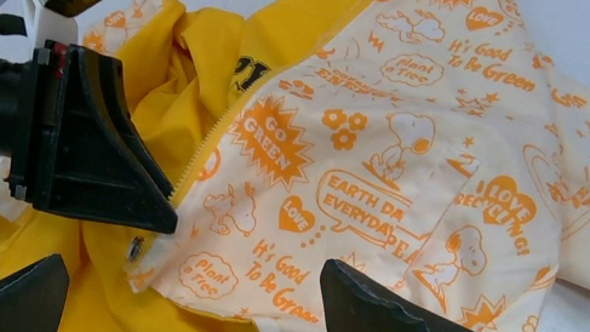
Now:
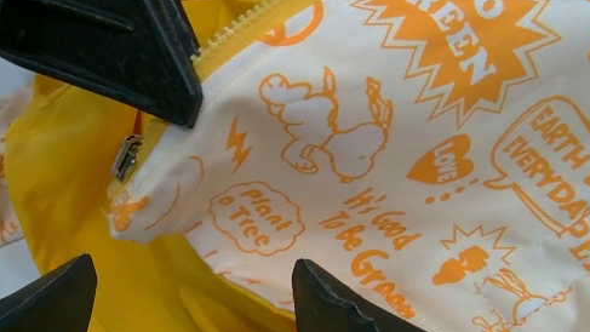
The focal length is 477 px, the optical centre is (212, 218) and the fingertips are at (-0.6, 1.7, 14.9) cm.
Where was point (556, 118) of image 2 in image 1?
[345, 181]
